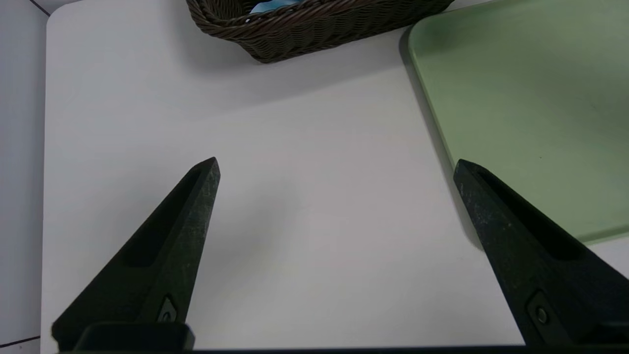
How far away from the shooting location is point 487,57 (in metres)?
0.34

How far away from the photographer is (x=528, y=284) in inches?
3.16

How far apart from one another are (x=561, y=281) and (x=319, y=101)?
30.4 centimetres

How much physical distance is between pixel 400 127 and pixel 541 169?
5.55 inches

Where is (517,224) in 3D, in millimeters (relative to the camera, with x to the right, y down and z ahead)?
(55, 12, 85)

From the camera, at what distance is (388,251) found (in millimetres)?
297

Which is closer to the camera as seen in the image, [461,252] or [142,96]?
[461,252]

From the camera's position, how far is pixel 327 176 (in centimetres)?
32.3

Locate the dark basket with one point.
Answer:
[315, 24]

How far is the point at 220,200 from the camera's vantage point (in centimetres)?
32.6

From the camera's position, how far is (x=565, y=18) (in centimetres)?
35.1

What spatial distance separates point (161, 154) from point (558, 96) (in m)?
0.43

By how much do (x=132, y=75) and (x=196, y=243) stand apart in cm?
37.0

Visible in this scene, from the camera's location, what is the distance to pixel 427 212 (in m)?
0.30

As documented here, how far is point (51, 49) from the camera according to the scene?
1.320 ft

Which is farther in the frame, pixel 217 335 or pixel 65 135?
pixel 65 135

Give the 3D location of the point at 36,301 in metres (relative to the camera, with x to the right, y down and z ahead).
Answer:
(-0.282, 0.123, 0.318)

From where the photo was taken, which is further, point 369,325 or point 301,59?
point 301,59
